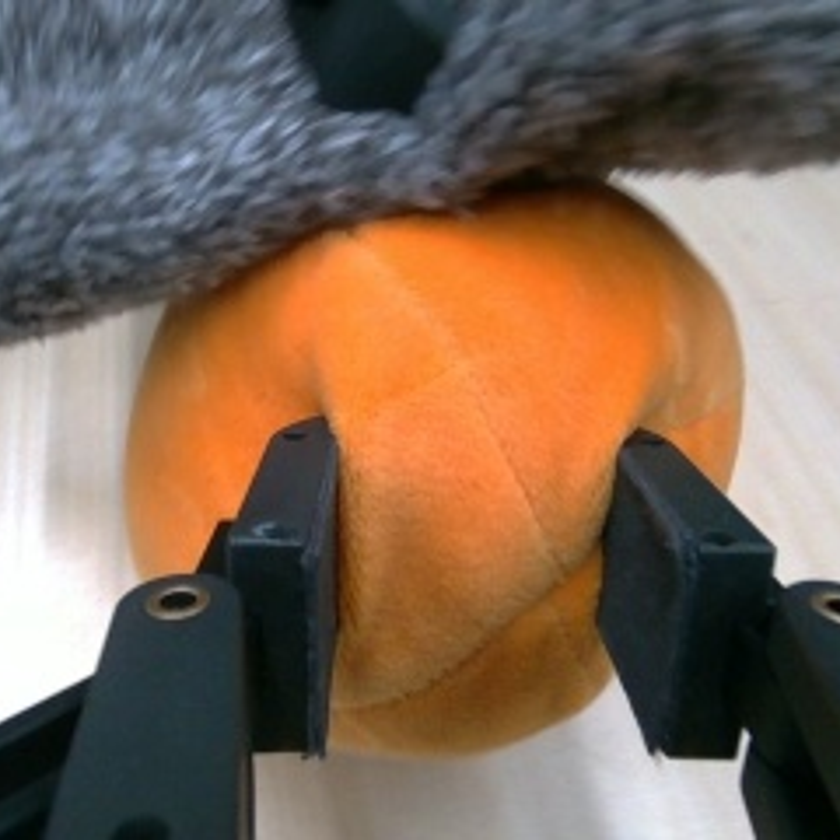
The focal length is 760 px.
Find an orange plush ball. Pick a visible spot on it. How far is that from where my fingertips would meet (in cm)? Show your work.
Where the fingertips would meet: at (448, 464), depth ≈ 11.2 cm
Orange plush ball: at (442, 474), depth ≈ 8.3 cm
Ahead = object depth - fingertip depth = 8.3 - 11.2 = -2.9 cm
Right of the fingertips ≈ -0.3 cm
Down from the fingertips ≈ -0.1 cm
Distance = √(ahead² + right² + down²) = √((-2.9)² + (-0.3)² + (-0.1)²) = 2.9 cm
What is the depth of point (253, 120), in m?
0.111
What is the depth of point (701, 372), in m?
0.108
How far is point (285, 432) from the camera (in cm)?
9.0
